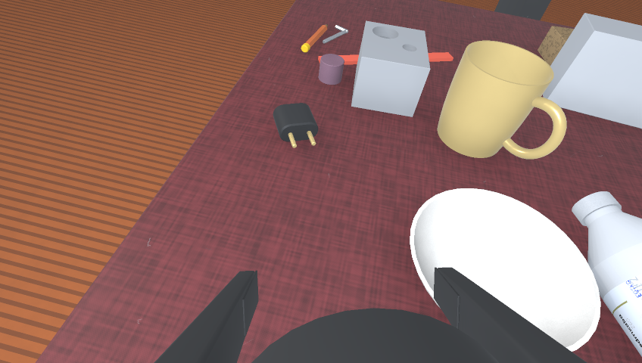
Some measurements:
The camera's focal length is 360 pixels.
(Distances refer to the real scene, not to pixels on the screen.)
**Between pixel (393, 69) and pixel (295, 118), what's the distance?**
11.6 cm

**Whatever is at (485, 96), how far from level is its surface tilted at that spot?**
89 deg

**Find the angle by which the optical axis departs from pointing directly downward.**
43 deg

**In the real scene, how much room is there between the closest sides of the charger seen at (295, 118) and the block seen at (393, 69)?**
5.7 cm

